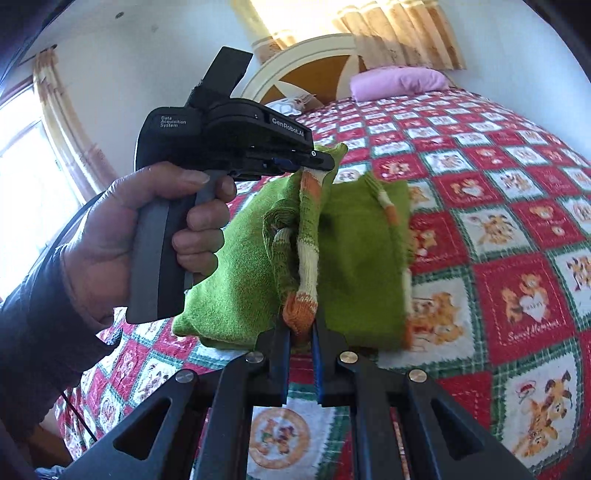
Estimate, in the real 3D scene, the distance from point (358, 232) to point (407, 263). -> Going straight from point (358, 232) to point (407, 263) covers 6.3 cm.
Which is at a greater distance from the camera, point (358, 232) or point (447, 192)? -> Between point (358, 232) and point (447, 192), the one lying at greater depth is point (447, 192).
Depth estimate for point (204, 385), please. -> The estimated depth of point (204, 385) from the camera is 6.5 cm.
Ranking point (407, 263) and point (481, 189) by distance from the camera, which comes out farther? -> Of the two, point (407, 263) and point (481, 189), the farther is point (481, 189).
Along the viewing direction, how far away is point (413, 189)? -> The distance between the camera and point (413, 189) comes out to 28.6 cm.
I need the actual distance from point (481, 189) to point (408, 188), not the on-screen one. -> Point (481, 189) and point (408, 188) sit about 11.3 cm from each other.
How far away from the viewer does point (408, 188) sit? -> Along the camera's viewing axis, point (408, 188) is 29.4 cm out.
